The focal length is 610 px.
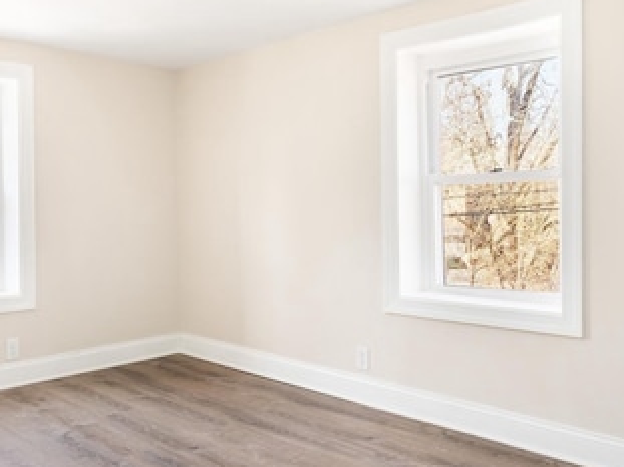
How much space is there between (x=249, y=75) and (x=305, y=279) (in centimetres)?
159

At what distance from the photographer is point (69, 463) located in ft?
9.37

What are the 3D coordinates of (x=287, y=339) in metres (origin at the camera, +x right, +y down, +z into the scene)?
(-0.19, 0.75, 4.35)

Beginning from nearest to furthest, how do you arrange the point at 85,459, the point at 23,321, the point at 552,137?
the point at 85,459, the point at 552,137, the point at 23,321

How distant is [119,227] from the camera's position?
4.67 meters

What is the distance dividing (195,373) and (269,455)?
1541 millimetres

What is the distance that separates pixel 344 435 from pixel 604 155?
1.91 meters

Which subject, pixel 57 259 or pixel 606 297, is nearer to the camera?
pixel 606 297

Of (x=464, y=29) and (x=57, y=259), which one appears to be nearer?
(x=464, y=29)

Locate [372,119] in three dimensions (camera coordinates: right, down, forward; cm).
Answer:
(35, -72, 385)

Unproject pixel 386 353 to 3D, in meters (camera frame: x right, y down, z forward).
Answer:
(0.42, 0.73, 3.84)

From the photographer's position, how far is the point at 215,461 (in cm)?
298

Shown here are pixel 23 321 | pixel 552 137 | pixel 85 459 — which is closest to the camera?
pixel 85 459

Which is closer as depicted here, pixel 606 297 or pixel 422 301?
pixel 606 297

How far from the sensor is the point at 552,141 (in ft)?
11.2

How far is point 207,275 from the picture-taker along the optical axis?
489 centimetres

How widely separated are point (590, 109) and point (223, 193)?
262cm

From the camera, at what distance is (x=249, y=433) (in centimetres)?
336

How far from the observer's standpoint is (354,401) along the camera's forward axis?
3950 mm

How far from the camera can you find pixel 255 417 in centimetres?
361

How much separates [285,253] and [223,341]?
0.97m

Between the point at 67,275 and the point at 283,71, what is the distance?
2188mm

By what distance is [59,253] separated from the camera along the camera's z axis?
4.28 m
